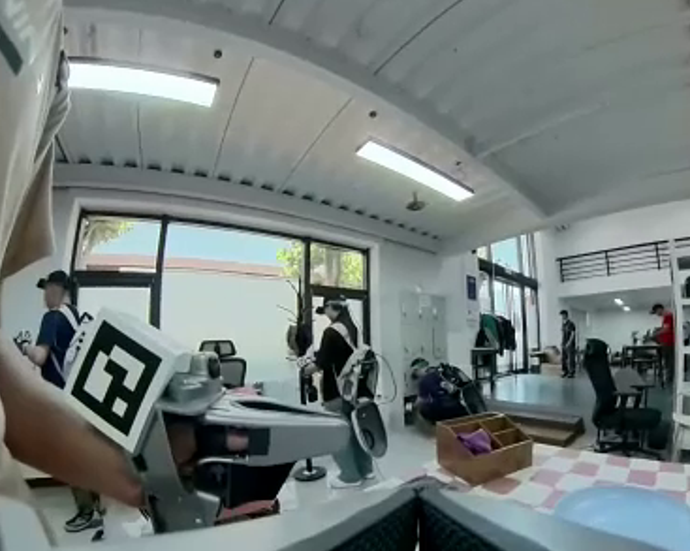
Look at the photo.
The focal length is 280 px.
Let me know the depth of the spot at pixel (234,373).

102.2 in

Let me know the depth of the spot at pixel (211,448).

6.4 in

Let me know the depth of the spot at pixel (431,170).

88.6 in

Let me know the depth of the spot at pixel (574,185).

100.0 in

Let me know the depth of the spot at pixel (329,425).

7.2 in

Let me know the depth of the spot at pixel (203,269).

127.9 in

